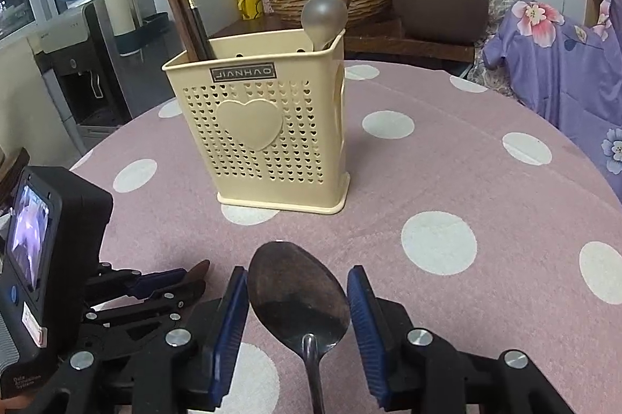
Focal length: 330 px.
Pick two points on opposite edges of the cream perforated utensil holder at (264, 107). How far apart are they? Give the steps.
True size ≈ 16.6 cm
Opposite edges: (252, 33), (259, 207)
Size in the image = √((259 - 252)² + (207 - 33)²) = 174 px
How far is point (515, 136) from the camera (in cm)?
35.8
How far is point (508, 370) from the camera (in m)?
0.060
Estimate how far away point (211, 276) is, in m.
0.270
